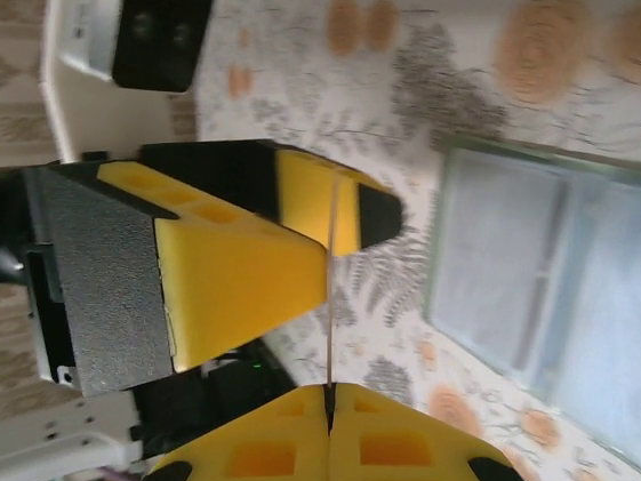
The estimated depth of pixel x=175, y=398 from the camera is 0.425 m.
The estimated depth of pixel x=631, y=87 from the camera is 0.146 m.
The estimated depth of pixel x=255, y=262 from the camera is 0.099 m.
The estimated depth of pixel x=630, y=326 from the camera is 0.152 m.
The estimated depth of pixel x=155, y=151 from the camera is 0.160 m.
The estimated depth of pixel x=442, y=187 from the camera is 0.227 m.
